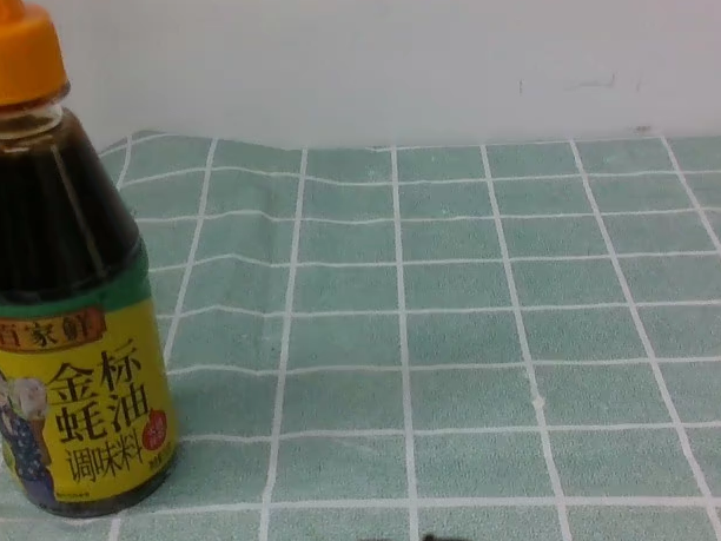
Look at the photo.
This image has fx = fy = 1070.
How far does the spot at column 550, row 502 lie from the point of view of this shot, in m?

0.352 m.

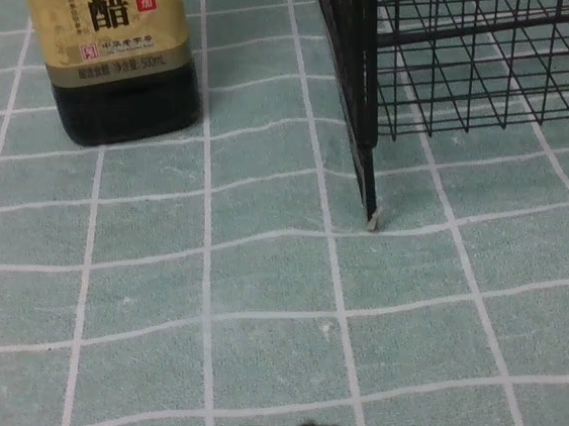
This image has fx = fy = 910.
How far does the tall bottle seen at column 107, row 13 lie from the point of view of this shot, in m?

0.368 m.

